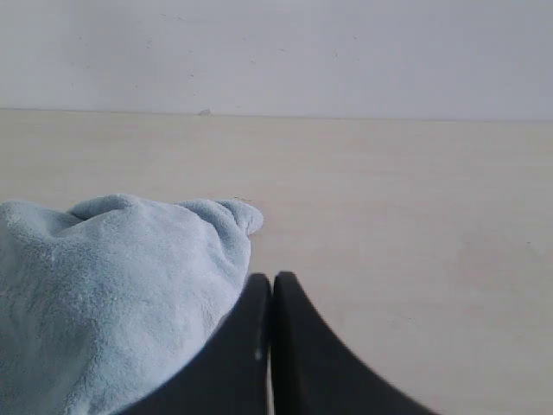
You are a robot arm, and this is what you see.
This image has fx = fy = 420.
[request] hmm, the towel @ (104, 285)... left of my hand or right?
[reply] Hmm, left.
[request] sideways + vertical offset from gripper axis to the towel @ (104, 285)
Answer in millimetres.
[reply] Move 100 mm left and 71 mm down.
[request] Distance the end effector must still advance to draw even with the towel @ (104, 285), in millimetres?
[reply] Around 120 mm forward.
